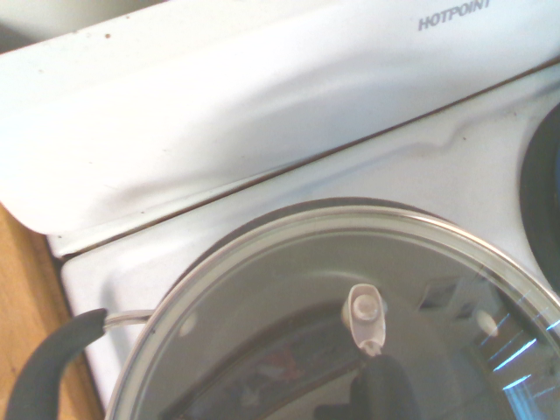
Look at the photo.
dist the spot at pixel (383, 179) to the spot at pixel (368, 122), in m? 0.039
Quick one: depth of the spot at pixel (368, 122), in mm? 313
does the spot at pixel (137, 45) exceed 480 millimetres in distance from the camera No.
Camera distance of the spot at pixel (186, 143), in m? 0.260
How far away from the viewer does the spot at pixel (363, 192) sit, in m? 0.325
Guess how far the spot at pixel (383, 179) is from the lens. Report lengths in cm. 32.8
